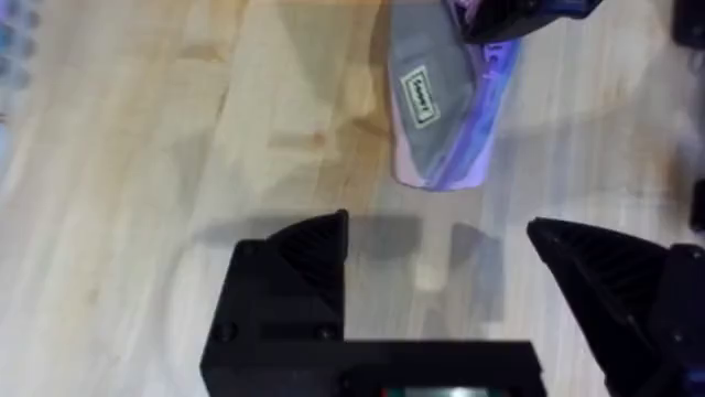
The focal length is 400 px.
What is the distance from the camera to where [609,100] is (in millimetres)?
355

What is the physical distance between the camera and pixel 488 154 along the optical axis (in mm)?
288

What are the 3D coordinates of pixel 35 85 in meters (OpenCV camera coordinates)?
(-0.253, -0.094, 0.324)

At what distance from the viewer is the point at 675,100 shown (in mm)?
359

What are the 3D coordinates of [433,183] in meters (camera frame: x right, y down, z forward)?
(0.061, -0.014, 0.292)

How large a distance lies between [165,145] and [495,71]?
0.827 feet

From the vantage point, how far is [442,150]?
11.11 inches

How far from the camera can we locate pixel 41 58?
328 millimetres

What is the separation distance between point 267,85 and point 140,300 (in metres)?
0.195

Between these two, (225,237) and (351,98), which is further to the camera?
(351,98)

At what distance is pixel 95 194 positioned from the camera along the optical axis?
31.1cm

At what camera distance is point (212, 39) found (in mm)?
340

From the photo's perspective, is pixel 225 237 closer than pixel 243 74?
Yes

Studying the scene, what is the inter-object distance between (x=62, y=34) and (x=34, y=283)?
0.203 meters

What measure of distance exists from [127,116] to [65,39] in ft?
0.285

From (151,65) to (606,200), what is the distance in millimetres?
398

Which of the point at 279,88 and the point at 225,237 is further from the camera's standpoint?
the point at 279,88

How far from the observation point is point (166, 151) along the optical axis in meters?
0.321

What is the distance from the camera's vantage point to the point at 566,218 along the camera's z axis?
13.17 inches

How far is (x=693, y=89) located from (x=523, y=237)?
0.215m

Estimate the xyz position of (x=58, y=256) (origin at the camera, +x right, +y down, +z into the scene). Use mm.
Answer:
(-218, 40, 301)
